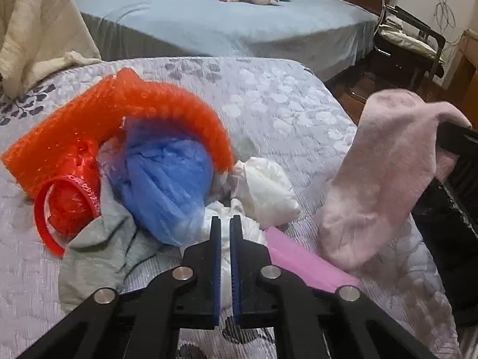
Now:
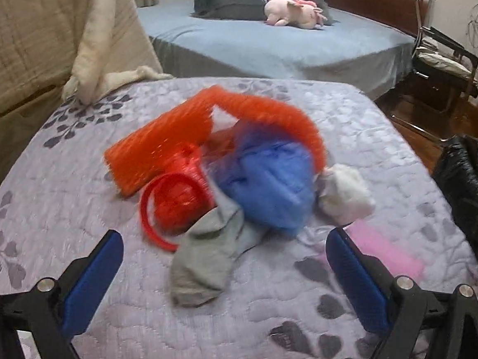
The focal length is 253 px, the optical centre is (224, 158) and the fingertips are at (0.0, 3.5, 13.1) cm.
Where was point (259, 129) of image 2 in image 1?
[147, 125]
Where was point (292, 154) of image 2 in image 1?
[181, 155]
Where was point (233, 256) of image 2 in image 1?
[122, 270]
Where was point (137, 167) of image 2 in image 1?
[36, 169]
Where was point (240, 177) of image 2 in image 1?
[128, 180]
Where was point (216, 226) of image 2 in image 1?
[97, 239]
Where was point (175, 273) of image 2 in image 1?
[61, 289]
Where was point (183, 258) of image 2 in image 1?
[67, 273]
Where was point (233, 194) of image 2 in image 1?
[122, 200]
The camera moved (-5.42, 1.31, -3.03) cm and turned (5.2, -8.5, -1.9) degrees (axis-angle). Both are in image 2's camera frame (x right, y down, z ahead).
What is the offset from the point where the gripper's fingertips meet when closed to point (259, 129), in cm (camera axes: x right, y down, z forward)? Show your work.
Match in image 1: (147, 125)
Lens distortion: small
Without the rotation = (147, 125) rotated by (-5.2, 8.5, 1.9) degrees = (188, 147)
Parallax in x = 188 - 259 = -71 px
Pixels from centre = 188 - 224 = -36 px
Depth = (focal length × move right - pixels from centre × move ahead) / parallax = (253 × (-5.42) - (-36) × (-3.03)) / (-71) = (-1371.26 - 109.08) / (-71) = -1480.34 / (-71) = 20.8 cm
Right of the camera = (x - centre x) × depth / focal length = (259 - 224) × 20.8 / 253 = 2.9 cm
Down from the camera = (y - centre y) × depth / focal length = (129 - 158) × 20.8 / 253 = -2.4 cm
Offset = (right, down, depth) - fingertips = (2.9, -2.4, 20.8) - (0.0, 3.5, 13.1) = (2.9, -5.9, 7.7) cm
Is that point where the fingertips would close? no
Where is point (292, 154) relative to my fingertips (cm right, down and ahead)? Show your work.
Match in image 1: (181, 155)
Lens distortion: small
Without the rotation = (181, 155) rotated by (-5.2, 8.5, 1.9) degrees = (219, 177)
Parallax in x = 219 - 292 = -73 px
Pixels from centre = 219 - 224 = -5 px
Depth = (focal length × move right - pixels from centre × move ahead) / parallax = (253 × (-5.42) - (-5) × (-3.03)) / (-73) = (-1371.26 - 15.15) / (-73) = -1386.41 / (-73) = 19.0 cm
Right of the camera = (x - centre x) × depth / focal length = (292 - 224) × 19.0 / 253 = 5.1 cm
Down from the camera = (y - centre y) × depth / focal length = (154 - 158) × 19.0 / 253 = -0.3 cm
Offset = (right, down, depth) - fingertips = (5.1, -0.3, 19.0) - (0.0, 3.5, 13.1) = (5.1, -3.8, 5.9) cm
Is that point where the fingertips would close? no
